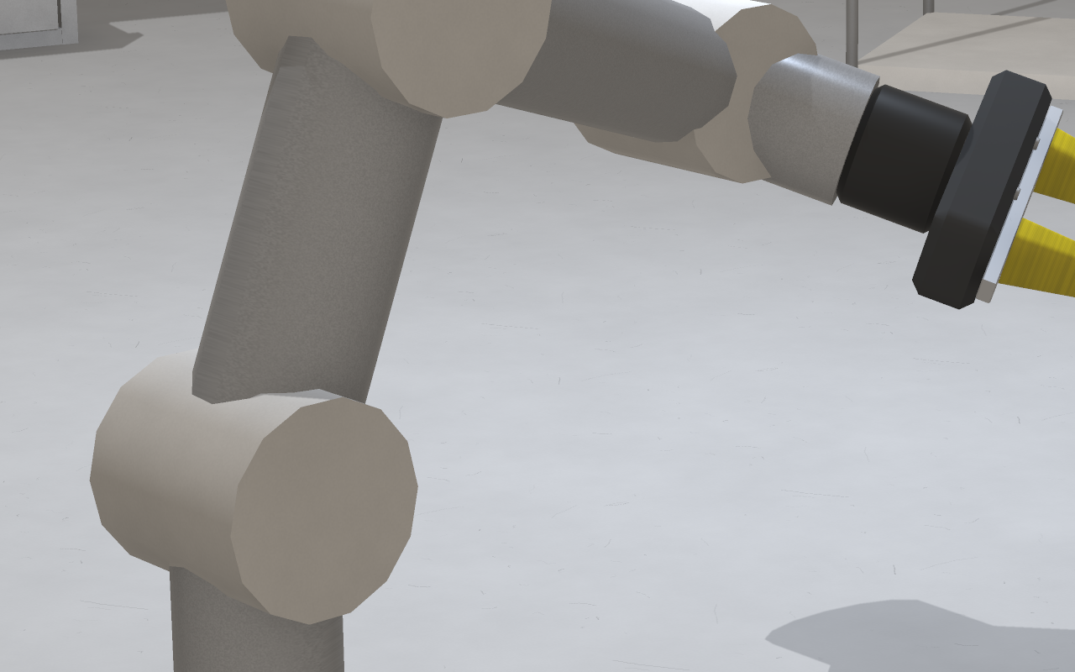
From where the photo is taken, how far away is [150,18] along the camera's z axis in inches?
114.45

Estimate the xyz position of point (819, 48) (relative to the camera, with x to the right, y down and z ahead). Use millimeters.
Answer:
(211, -215, 2742)

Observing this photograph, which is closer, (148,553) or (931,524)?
(148,553)

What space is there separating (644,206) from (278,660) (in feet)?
3.733

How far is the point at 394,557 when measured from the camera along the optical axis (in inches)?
44.73

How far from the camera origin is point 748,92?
1.432m

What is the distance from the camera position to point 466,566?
158.6cm

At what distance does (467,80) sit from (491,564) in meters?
0.501

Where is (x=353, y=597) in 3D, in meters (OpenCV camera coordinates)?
(-0.056, 0.081, 1.129)

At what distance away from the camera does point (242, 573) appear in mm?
1099

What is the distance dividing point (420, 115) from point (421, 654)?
405 millimetres

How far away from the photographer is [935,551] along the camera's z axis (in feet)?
5.238

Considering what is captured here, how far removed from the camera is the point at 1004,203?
55.63 inches

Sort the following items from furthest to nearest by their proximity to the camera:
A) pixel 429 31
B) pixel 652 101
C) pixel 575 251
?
pixel 575 251
pixel 652 101
pixel 429 31

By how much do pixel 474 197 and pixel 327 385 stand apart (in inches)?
45.62

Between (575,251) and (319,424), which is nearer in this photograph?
(319,424)

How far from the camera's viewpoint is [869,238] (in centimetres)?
215.8

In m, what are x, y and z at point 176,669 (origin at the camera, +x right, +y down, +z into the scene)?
(-0.113, 0.105, 1.150)

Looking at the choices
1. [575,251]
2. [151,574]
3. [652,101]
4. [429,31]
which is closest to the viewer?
[429,31]

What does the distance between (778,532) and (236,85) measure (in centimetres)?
109.3

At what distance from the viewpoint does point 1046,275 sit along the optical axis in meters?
1.419

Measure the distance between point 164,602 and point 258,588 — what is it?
449 mm
